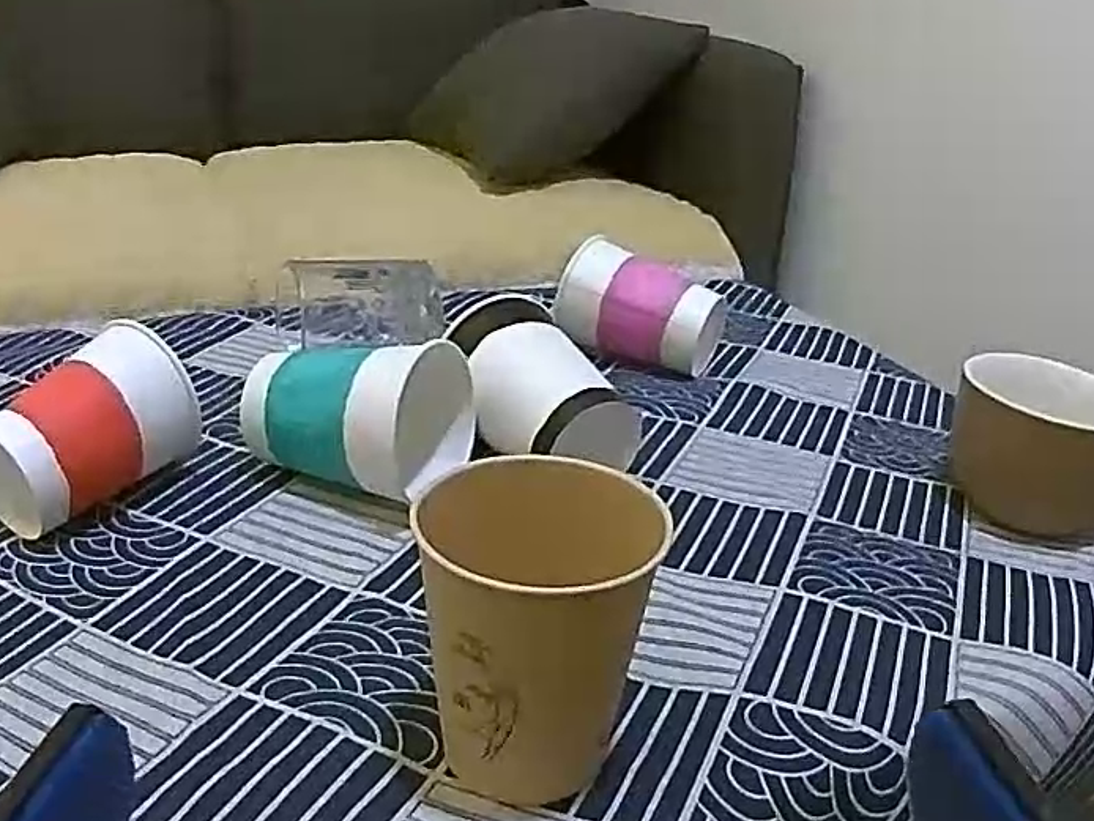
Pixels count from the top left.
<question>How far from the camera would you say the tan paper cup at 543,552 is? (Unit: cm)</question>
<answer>29.2</answer>
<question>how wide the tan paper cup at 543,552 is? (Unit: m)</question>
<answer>0.057</answer>
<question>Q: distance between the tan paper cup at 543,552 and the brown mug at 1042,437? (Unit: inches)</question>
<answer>10.3</answer>
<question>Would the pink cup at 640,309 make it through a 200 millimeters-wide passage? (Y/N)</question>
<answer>Y</answer>
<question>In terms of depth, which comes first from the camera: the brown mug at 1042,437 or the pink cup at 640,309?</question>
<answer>brown mug</answer>
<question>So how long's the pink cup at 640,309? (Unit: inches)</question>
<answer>4.0</answer>
